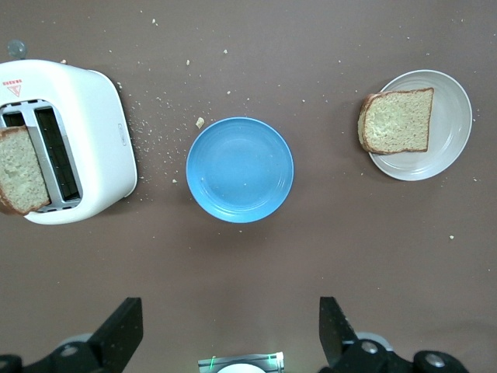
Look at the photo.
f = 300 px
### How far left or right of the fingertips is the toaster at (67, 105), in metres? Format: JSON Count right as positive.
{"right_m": -0.230}

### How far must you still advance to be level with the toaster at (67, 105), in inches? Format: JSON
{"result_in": 9.4}

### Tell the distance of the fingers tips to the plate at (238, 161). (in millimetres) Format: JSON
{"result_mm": 422}

